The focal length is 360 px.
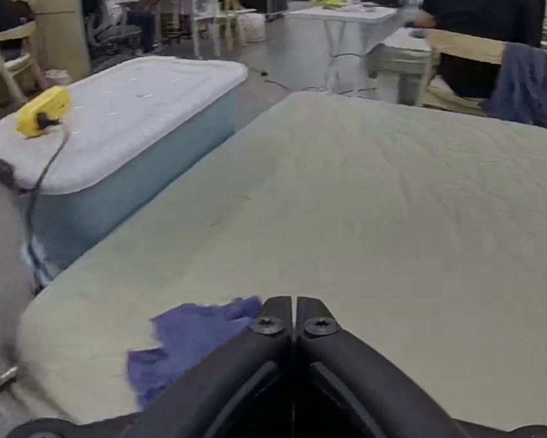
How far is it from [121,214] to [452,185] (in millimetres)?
664

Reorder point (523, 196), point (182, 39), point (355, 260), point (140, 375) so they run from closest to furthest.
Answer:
1. point (140, 375)
2. point (355, 260)
3. point (523, 196)
4. point (182, 39)

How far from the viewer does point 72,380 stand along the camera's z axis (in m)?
0.392

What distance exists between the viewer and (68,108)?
68.6 centimetres

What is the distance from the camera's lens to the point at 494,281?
50.1cm

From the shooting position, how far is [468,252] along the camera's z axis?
0.558 metres

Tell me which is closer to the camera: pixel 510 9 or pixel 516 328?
pixel 516 328

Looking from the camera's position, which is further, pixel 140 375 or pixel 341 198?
pixel 341 198

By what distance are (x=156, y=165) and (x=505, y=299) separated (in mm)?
638

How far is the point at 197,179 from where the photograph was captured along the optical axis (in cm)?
75.0

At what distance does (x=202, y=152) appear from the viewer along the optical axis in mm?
814

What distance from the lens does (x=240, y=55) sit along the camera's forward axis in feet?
12.349

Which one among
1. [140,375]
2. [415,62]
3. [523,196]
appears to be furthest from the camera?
[415,62]

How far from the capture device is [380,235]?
60.7 centimetres

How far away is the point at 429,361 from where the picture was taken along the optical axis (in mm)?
415

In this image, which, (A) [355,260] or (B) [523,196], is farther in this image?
(B) [523,196]

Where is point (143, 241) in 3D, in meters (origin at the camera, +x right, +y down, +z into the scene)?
(-0.220, 0.043, 0.600)

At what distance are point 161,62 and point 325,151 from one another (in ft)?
1.750

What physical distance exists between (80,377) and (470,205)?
0.715 metres

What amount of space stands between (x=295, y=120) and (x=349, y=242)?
1.674 feet

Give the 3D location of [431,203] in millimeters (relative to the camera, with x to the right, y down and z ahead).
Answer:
(307, -22, 670)

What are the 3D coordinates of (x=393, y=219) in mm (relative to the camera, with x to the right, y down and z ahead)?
(216, 5, 639)

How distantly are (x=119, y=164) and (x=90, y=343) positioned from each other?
272 millimetres
